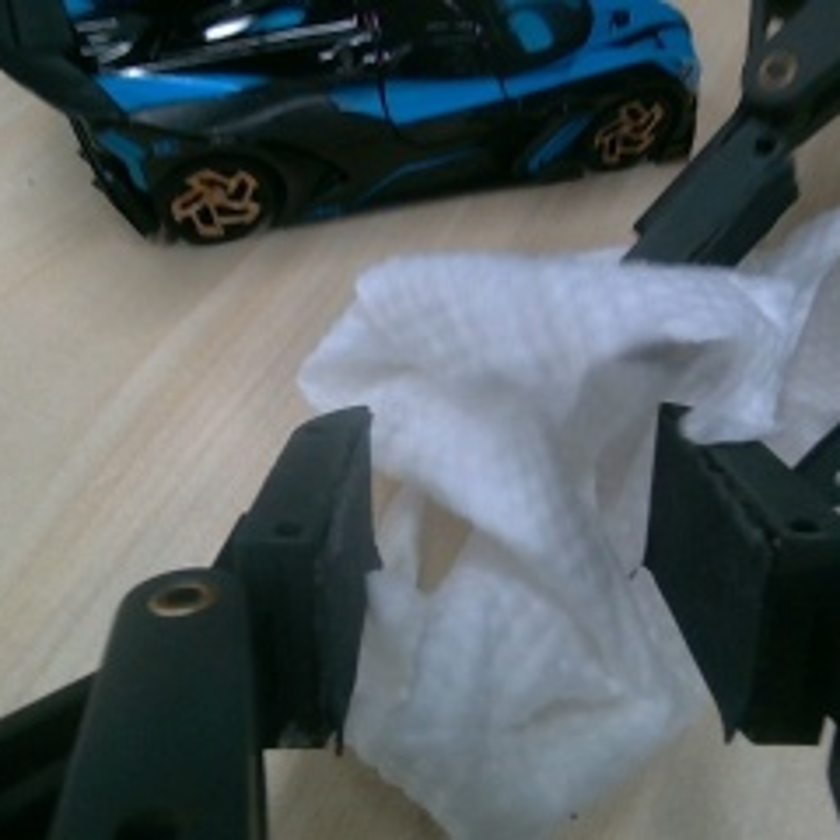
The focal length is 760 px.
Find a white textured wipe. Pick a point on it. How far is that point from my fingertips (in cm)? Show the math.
Where the fingertips would meet: at (506, 470), depth ≈ 11.4 cm
White textured wipe: at (516, 358), depth ≈ 9.5 cm
Ahead = object depth − fingertip depth = 9.5 − 11.4 = -1.9 cm
Right of the fingertips ≈ 0.0 cm
Down from the fingertips ≈ -1.5 cm
Straight-line distance = √(ahead² + right² + down²) = √((-1.9)² + 0.0² + (-1.5)²) = 2.4 cm
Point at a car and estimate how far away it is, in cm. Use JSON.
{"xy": [267, 113], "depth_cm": 13.3}
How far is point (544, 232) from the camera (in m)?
0.164
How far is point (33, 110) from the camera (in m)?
0.160
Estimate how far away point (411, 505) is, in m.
0.112
